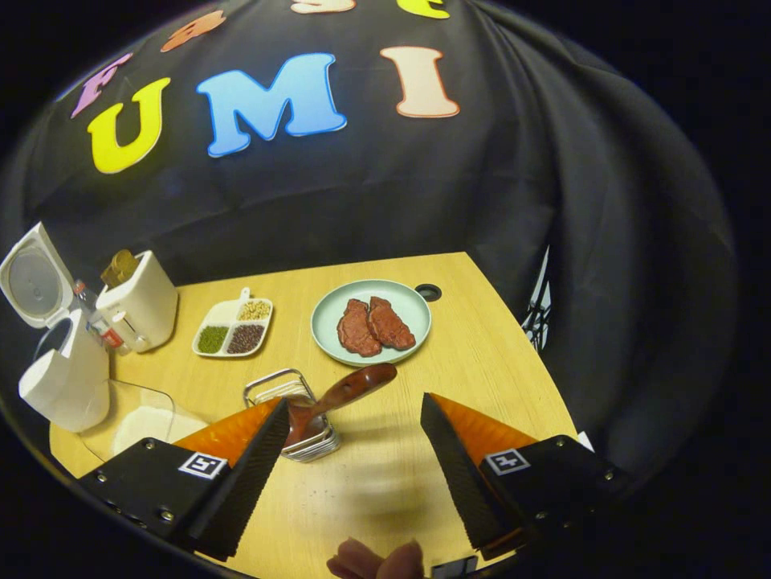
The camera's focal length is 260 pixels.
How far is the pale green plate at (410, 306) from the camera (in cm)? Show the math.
Physical size ~ 20.2 cm
Edge pixels: (311, 323), (430, 323)
Size in the image = 430 - 311 = 119 px
Distance from the camera = focal length * physical size / size in the image = 260 * 20.2 / 119 = 44.1 cm
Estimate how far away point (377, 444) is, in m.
0.27
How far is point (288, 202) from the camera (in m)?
0.57
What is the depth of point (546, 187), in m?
0.47
